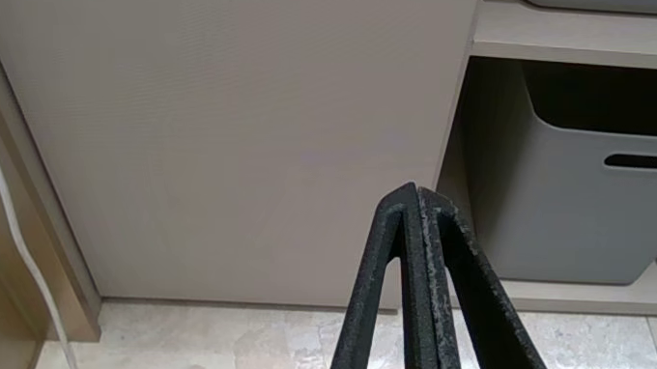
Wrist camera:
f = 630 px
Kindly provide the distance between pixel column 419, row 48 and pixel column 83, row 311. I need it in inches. ~21.6 inches
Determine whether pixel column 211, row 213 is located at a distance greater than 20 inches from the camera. Yes
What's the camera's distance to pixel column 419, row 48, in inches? ~22.0 inches
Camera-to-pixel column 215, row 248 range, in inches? ~31.1 inches
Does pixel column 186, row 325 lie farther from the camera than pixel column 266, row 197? Yes
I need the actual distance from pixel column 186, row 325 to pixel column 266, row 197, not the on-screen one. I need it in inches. ~11.0 inches
